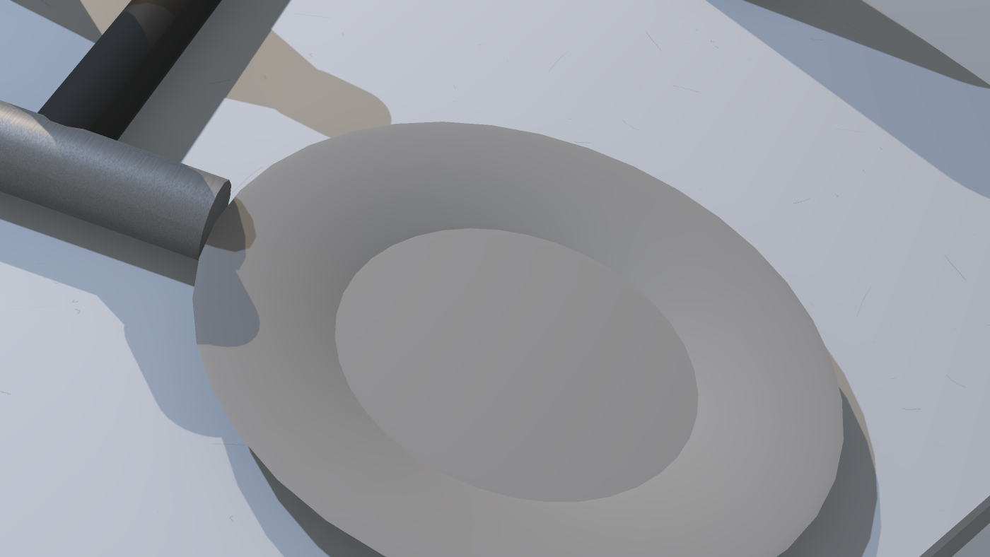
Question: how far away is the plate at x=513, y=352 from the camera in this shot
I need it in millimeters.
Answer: 495 millimeters

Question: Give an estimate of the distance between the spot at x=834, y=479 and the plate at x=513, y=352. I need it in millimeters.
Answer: 105 millimeters

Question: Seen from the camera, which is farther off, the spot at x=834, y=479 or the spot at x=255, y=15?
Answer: The spot at x=255, y=15

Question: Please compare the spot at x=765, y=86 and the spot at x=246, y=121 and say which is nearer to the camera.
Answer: The spot at x=246, y=121

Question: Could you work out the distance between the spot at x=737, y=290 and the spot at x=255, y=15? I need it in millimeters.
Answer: 214 millimeters

